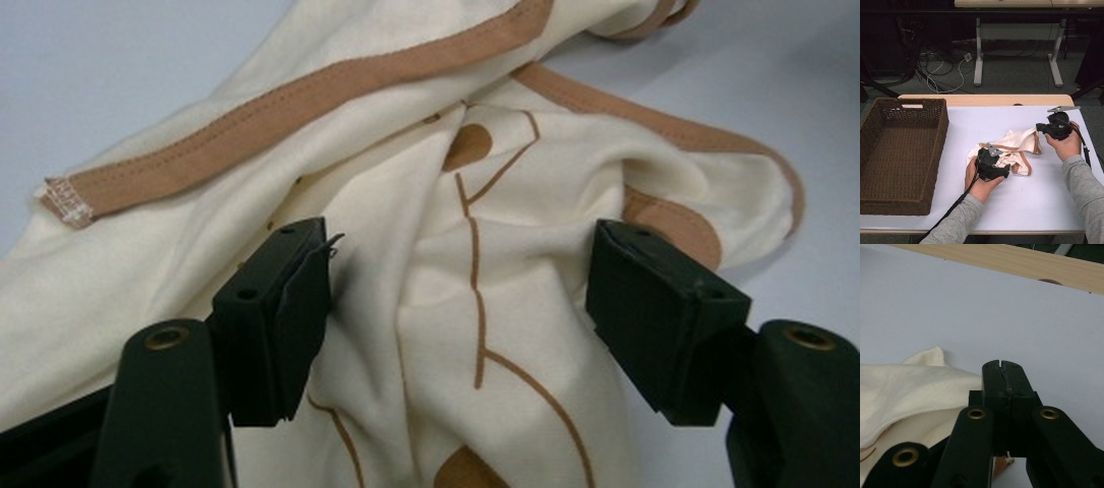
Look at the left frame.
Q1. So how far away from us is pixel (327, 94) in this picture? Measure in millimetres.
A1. Approx. 100 millimetres.

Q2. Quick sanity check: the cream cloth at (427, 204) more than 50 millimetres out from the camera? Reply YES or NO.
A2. YES.

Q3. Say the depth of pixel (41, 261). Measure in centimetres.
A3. Approx. 9.4 centimetres.

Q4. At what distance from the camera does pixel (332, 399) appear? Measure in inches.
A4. Approx. 3.5 inches.

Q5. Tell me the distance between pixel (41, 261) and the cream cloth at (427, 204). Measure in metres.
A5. Approx. 0.084 metres.

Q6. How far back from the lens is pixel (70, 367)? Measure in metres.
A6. Approx. 0.086 metres.

